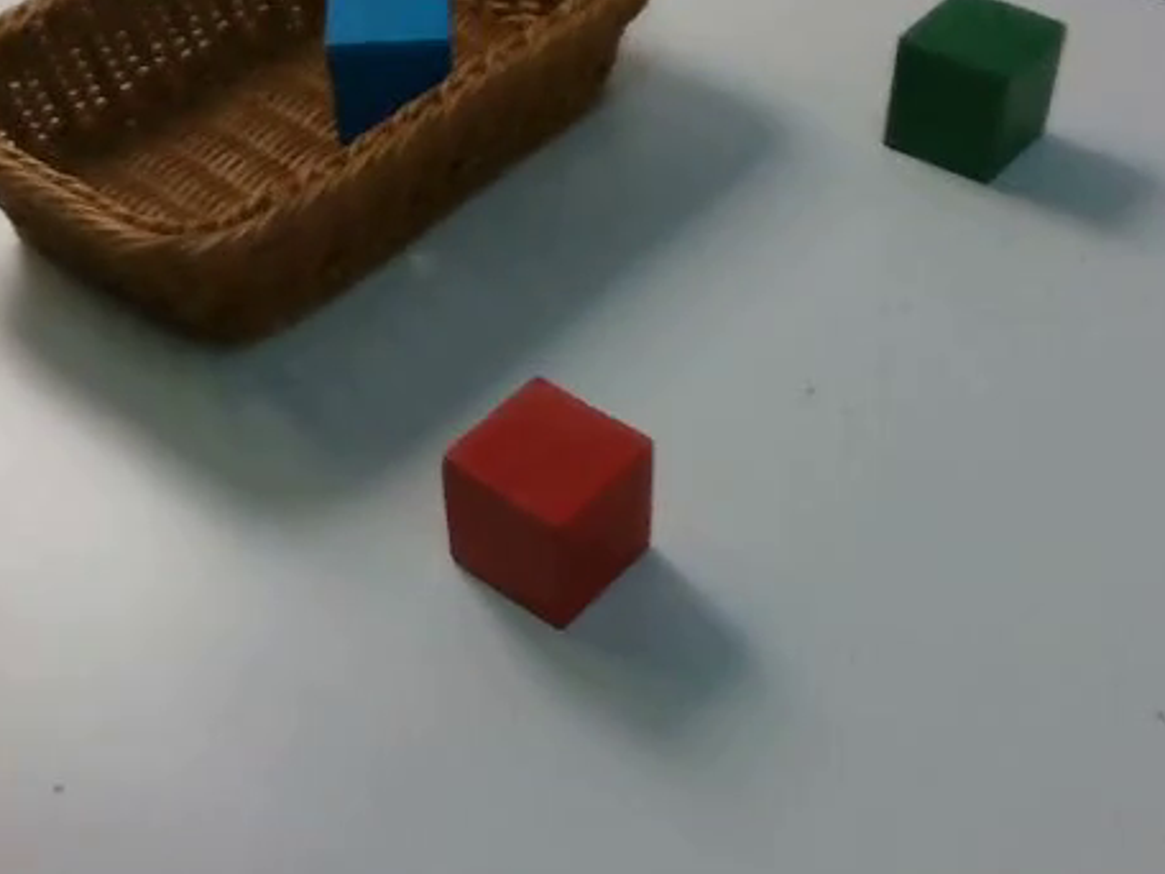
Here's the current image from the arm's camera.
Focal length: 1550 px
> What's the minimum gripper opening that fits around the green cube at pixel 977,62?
About 70 mm
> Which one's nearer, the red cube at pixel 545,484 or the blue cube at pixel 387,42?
The red cube
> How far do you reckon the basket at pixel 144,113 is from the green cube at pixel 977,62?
About 355 mm
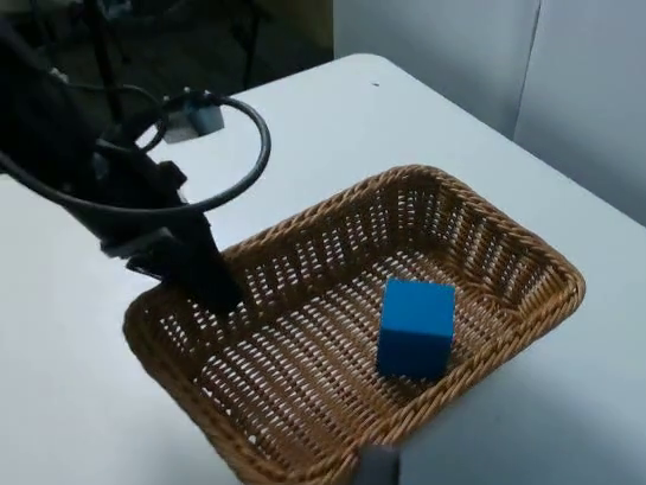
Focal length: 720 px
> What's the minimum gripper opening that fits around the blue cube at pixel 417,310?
About 52 mm
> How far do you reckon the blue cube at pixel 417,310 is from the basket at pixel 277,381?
About 124 mm
